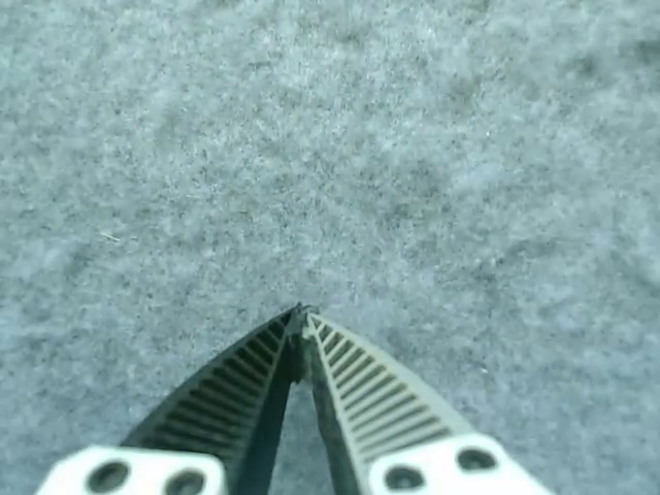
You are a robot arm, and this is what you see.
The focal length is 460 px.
**How far apart are the point at <533, 421> and the point at <583, 191> in real space, point to point, in millimeters? Tell me briefly.**
~67 mm

**How far apart are the point at <655, 110> and the point at <312, 138> in real space, point to point, in millimeters? Tell me briefly.**
~102 mm

**How far apart are the point at <325, 339> and the point at <343, 165> in real space, point to point, in millimeters? Tell me briefly.**
~55 mm

**How far off is the point at <546, 476> from whoever took this picture, in millimeters? Tell me briefly.**
Looks like 129 mm.

**Depth reading at the point at <533, 421>, in millimeters? Tell me briefly.**
It's roughly 131 mm from the lens.

